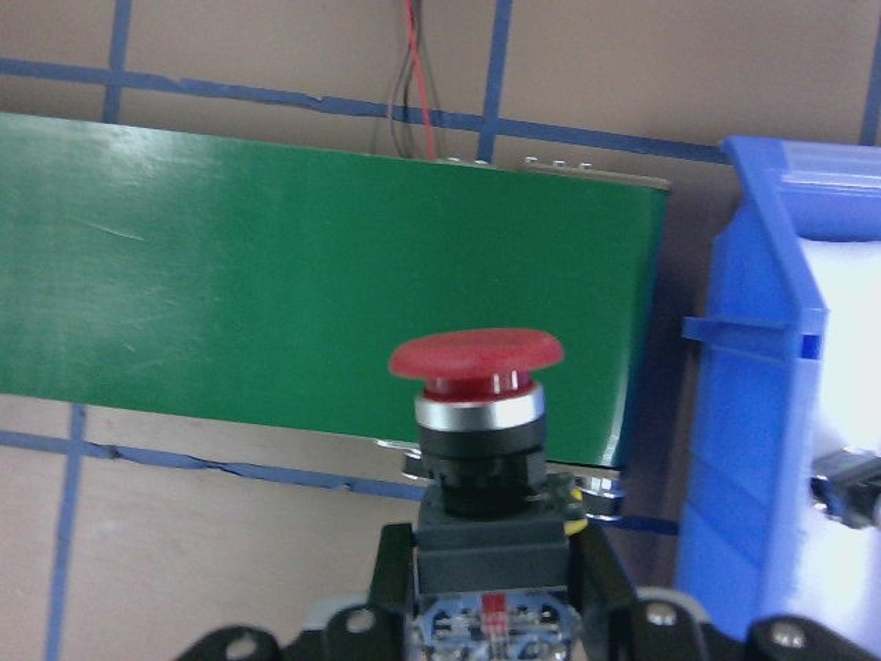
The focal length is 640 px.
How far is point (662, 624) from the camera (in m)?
0.108
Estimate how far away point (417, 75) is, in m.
0.397
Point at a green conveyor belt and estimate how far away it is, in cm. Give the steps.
Position in the image: (277, 260)
Opposite edges: (299, 428), (334, 152)
Span in the image = sqrt((334 - 299)**2 + (428 - 152)**2) = 278 px
Actual span ~ 14.7 cm
Distance from the camera = focal length * actual span / span in the image = 640 * 14.7 / 278 = 33.8 cm
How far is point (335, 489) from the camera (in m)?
0.417
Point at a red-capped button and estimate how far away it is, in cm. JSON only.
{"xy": [476, 362], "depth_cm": 14.7}
